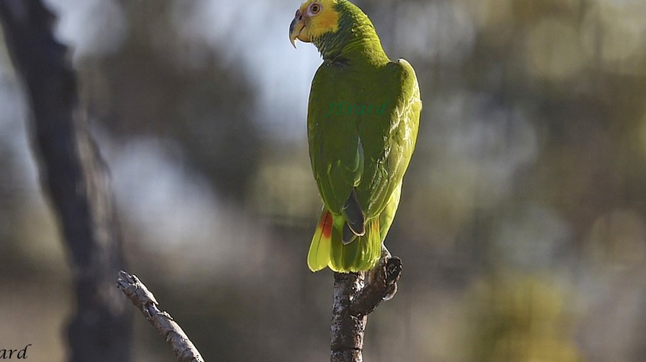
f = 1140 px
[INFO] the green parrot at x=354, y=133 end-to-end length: 10 inches
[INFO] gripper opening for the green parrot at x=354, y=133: 4 inches
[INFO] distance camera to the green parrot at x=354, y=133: 43 inches
